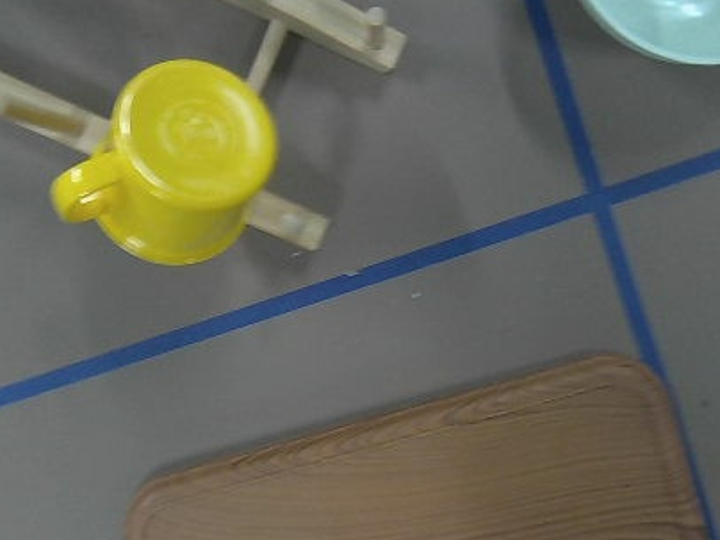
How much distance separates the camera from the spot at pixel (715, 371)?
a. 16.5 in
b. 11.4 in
a.
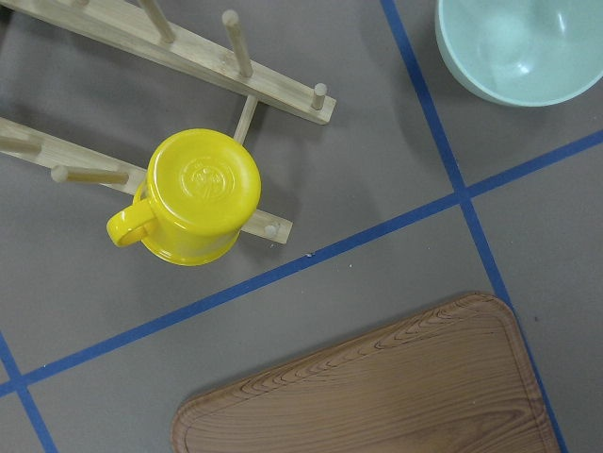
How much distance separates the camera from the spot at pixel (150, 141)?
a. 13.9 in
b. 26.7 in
a.
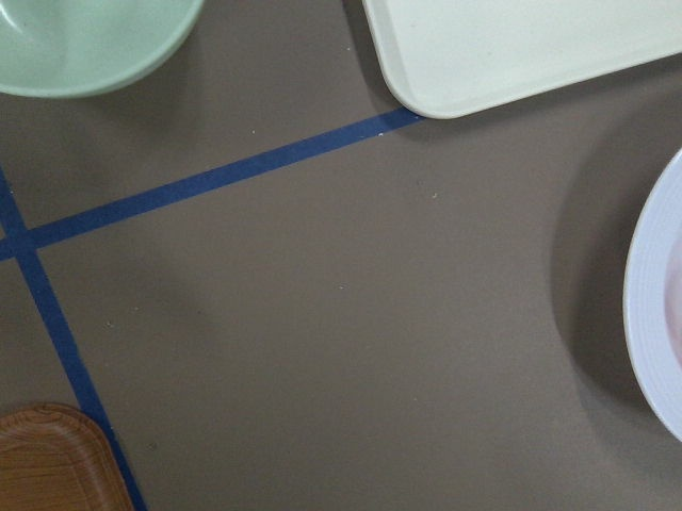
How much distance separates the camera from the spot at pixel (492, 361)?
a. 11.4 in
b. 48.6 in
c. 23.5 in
a.
